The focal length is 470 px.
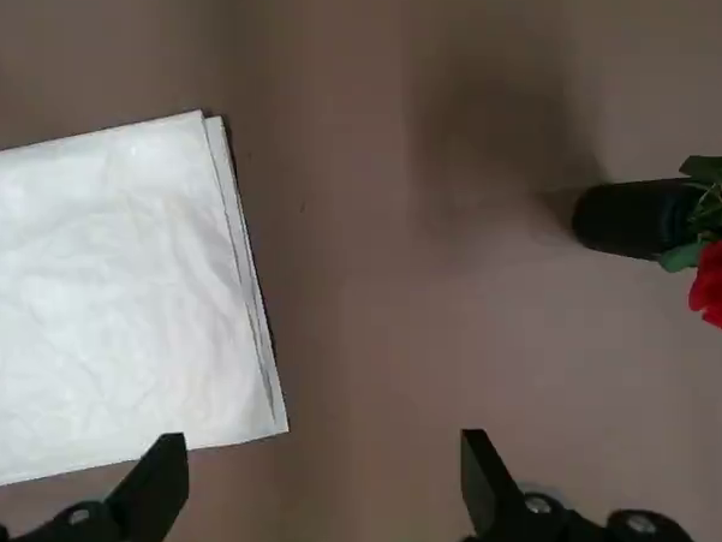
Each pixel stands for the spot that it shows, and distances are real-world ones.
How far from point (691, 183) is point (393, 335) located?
39.3 centimetres

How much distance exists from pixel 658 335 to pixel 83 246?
0.834m

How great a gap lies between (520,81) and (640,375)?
458 mm

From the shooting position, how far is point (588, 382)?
2.249 ft

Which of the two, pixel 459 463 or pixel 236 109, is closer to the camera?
pixel 236 109

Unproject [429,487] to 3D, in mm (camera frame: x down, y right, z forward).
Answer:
(327, 103, 702)

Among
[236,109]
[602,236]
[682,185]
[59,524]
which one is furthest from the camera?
[236,109]

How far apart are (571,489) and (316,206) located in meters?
0.571

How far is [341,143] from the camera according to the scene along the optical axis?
0.633 meters

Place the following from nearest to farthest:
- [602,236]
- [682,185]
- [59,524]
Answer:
[59,524] → [682,185] → [602,236]

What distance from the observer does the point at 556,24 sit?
620 millimetres

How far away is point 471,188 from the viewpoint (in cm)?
64.6

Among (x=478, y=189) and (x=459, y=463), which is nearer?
(x=478, y=189)

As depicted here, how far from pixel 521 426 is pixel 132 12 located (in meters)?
0.791

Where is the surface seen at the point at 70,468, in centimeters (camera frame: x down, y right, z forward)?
(29.6, -43.6, 68.5)

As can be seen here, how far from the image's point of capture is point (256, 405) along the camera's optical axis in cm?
67.8

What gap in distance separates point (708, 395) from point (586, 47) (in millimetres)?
534

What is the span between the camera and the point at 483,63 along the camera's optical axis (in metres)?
0.624

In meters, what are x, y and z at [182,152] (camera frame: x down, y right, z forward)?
(-0.163, -0.245, 0.630)

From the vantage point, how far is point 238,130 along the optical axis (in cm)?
62.7

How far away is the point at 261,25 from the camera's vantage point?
2.001ft

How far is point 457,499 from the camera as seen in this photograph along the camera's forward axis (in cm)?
70.4

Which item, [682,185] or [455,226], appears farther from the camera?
[455,226]
